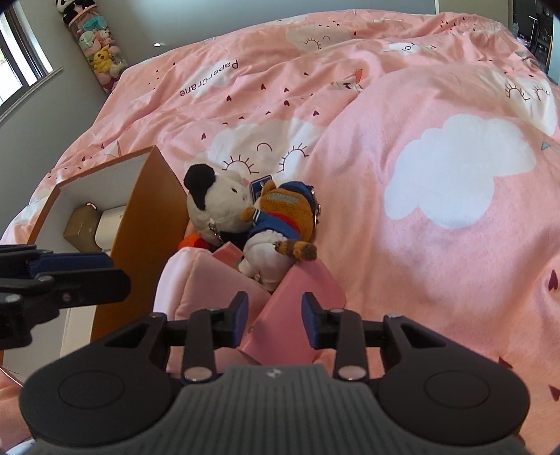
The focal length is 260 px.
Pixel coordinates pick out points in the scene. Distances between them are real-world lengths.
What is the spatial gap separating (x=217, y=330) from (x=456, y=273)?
0.157 metres

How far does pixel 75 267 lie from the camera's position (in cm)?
13.2

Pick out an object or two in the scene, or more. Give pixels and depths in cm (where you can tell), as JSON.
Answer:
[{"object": "black-and-white plush", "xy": [217, 200], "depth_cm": 25.2}, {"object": "rumpled pink cloud-print duvet", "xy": [455, 175], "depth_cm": 16.5}, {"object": "blue jacket", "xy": [270, 224], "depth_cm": 23.8}, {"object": "pink box", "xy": [298, 301]}, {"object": "soft pink bag", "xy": [196, 280]}]

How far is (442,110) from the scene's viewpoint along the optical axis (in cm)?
20.0

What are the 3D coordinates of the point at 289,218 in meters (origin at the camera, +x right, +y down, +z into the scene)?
(0.014, -0.017, 0.255)

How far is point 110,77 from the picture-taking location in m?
1.426

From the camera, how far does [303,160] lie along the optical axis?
344 mm

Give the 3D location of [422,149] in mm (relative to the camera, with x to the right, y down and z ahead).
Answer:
(133, -78, 201)

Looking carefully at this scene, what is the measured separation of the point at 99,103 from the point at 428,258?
7.434 feet

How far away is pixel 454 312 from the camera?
0.139 metres

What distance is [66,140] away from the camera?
125.1 cm

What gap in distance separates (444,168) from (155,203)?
282mm

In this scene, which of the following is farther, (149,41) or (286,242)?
(149,41)

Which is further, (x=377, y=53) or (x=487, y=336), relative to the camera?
(x=377, y=53)

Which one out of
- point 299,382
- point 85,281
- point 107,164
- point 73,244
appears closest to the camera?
point 299,382

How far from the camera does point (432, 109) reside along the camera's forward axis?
0.690 feet

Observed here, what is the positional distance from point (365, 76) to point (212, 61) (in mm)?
384

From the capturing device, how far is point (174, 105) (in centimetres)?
56.1
